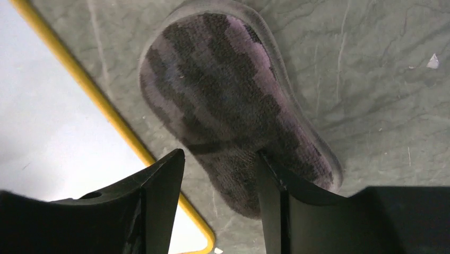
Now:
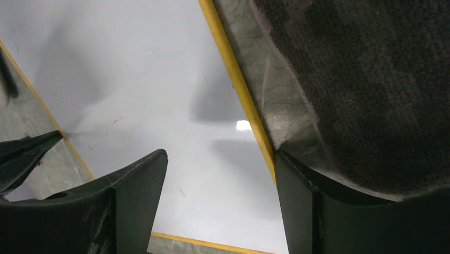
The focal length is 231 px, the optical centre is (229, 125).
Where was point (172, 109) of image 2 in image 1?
[51, 138]
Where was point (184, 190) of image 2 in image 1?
hidden
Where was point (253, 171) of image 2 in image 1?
hidden
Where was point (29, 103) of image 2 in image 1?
out of view
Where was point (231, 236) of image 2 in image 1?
hidden
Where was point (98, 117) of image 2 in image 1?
out of view
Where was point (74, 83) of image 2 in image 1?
out of view
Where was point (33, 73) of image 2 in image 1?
out of view
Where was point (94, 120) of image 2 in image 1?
out of view
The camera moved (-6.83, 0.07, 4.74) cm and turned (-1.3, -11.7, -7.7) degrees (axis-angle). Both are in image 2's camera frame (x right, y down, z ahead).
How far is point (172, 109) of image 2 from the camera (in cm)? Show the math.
Same point in image 1: (51, 138)
Lens distortion: small
With the camera's turn undone = (51, 138) rotated by (1.3, 11.7, 7.7) degrees = (117, 113)
Disparity in x = 117 - 172 = -55 px
Pixels from centre = 117 - 229 = -112 px
Depth = (focal length * move right - pixels from centre * move ahead) / disparity = (231 * (-6.83) - (-112) * 4.74) / (-55) = (-1577.73 - (-530.88)) / (-55) = -1046.85 / (-55) = 19.0 cm
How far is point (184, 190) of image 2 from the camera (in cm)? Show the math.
Same point in image 1: hidden, so can't triangulate
Depth ≈ 22.5 cm
